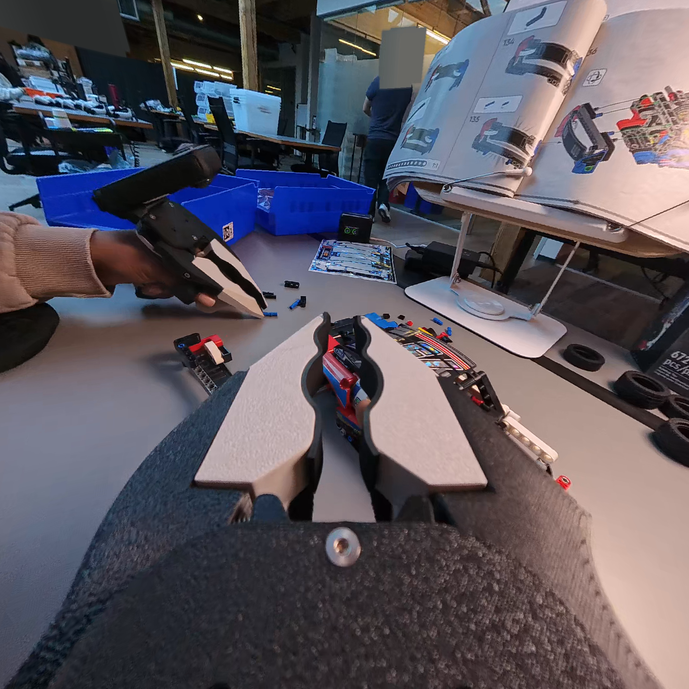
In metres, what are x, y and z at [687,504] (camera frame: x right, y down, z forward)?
(0.276, 0.129, 0.233)

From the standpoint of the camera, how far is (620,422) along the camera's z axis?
30.1 centimetres

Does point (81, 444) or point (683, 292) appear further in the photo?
point (683, 292)

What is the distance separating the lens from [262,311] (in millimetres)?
377

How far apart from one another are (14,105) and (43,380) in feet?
9.449

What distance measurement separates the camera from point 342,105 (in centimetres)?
497.0

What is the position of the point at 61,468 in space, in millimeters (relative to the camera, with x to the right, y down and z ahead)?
(-191, 84, 195)

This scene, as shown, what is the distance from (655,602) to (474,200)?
0.394 meters

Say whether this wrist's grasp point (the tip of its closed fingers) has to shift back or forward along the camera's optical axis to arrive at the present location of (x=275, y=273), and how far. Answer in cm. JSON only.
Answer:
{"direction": "forward", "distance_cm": 33.9}

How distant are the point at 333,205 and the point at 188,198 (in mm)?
324

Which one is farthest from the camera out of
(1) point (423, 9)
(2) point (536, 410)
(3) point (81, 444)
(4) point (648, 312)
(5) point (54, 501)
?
(1) point (423, 9)

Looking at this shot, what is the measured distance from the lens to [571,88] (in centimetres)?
32.2

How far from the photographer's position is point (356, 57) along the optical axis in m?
4.850

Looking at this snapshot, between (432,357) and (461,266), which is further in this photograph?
(461,266)

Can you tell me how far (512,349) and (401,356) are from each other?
0.345 m

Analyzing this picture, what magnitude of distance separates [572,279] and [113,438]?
12.579ft

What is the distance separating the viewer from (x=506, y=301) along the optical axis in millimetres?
507

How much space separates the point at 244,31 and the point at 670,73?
599.1cm

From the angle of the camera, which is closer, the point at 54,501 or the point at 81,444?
the point at 54,501

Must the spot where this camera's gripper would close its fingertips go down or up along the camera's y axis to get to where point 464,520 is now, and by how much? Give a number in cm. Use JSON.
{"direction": "down", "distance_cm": 4.9}

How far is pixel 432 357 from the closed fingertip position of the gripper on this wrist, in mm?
109

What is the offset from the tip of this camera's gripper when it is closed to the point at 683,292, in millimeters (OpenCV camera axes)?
(430, -52, 214)

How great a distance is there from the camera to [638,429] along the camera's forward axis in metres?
0.297

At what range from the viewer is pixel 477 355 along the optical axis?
1.213ft

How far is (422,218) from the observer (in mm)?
4524

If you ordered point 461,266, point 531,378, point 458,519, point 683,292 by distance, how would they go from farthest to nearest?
point 461,266 > point 683,292 > point 531,378 > point 458,519

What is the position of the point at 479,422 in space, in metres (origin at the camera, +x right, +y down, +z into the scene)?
(0.037, 0.021, 0.078)
